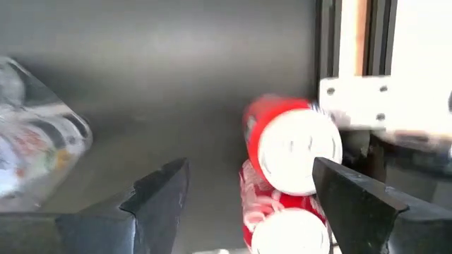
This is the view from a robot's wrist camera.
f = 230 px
- Could you tell me how far to the left or right the red Coca-Cola can at x=284, y=221 is from the fingers? Tell me briefly.
- 2.9cm to the right, roughly.
- How far does the hand need to go straight ahead to be even with the red Coca-Cola can at x=284, y=221? Answer in a sentence.
- I'd say 3.3cm.
- How far should I advance the hand so its fingertips are level with the red cola can at x=291, y=131? Tell me briefly.
- About 5.6cm.
- The gripper needs to line up with the red cola can at x=291, y=131; what side-to-side move does that take? Tell me briefly.
- From here, 3.4cm to the right.
- on the wrist cam picture how far up or down is the red Coca-Cola can at x=284, y=221 from where the fingers aim
Tell me briefly.
- Approximately 6.3cm down.
